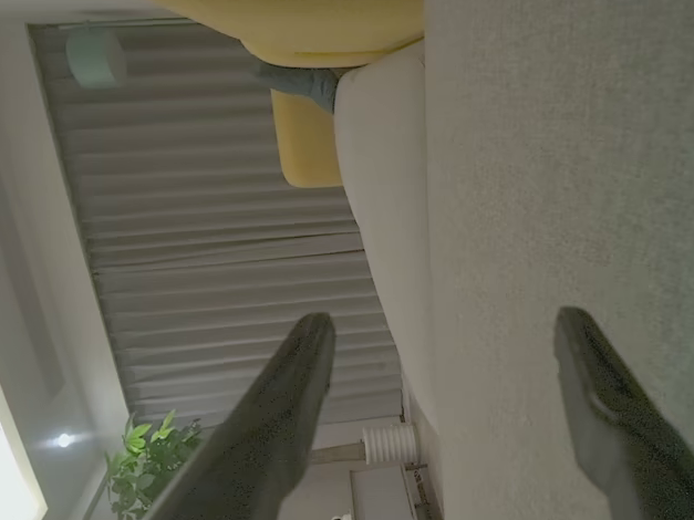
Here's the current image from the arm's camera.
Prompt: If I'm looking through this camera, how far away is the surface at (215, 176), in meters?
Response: 3.856

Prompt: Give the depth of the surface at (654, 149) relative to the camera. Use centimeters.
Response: 12.5

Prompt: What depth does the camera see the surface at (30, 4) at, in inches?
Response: 107.8

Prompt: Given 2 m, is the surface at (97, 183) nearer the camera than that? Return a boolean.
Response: False

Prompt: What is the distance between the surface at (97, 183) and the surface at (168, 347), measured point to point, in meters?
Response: 1.237

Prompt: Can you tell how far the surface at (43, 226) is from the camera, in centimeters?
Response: 386.9

